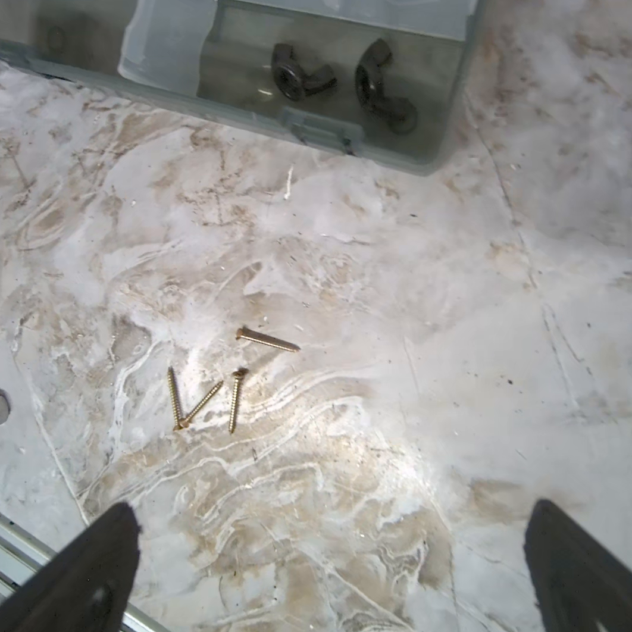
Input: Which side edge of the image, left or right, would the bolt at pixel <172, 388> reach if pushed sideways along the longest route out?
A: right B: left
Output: A
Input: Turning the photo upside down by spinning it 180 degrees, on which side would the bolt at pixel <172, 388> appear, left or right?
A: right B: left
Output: A
